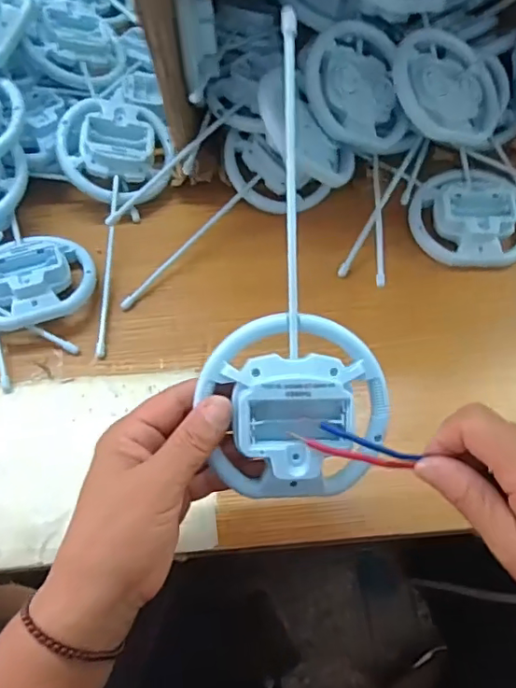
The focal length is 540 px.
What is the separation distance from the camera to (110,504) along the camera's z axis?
253mm

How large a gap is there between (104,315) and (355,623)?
0.82 meters

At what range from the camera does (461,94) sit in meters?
0.47

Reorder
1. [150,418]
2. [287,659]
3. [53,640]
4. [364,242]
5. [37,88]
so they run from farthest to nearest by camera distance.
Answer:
[287,659] > [37,88] > [364,242] > [150,418] > [53,640]

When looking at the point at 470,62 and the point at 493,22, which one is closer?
the point at 470,62

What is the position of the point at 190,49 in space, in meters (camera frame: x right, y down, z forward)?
(-0.055, -0.241, 0.453)

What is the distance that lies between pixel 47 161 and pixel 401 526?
0.43 meters

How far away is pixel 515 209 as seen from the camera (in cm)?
46.5

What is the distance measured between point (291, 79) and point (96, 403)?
0.844 feet

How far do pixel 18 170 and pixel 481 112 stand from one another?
406 mm

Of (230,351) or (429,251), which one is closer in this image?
(230,351)

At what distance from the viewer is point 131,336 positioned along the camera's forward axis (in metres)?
0.44

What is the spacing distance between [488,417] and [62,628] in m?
0.21

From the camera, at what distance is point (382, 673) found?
0.97 m

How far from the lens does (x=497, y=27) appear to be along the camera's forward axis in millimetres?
544

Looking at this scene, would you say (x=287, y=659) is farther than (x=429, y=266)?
Yes

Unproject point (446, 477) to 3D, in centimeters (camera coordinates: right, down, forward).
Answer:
(9.0, 6.4, 26.1)

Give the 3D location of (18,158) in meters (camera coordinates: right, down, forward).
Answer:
(-0.211, -0.163, 0.482)

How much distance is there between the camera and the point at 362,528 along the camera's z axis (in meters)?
0.36

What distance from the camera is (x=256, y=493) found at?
0.29 meters

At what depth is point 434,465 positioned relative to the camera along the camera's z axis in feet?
0.87

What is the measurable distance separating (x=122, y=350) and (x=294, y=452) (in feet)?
0.67

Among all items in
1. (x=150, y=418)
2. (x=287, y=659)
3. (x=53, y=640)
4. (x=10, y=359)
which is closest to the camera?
(x=53, y=640)
